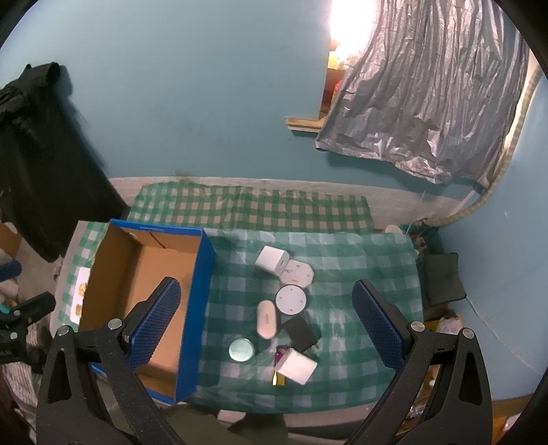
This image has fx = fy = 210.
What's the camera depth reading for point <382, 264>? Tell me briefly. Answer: From the viewpoint of this photo, point <382, 264> is 0.429 m away.
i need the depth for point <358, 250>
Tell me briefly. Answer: Point <358, 250> lies at roughly 0.449 m from the camera.
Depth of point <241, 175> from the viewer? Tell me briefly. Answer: The camera sees point <241, 175> at a depth of 0.933 m.
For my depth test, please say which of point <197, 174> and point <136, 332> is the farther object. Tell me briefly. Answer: In this photo, of point <197, 174> and point <136, 332>, the more distant one is point <197, 174>.
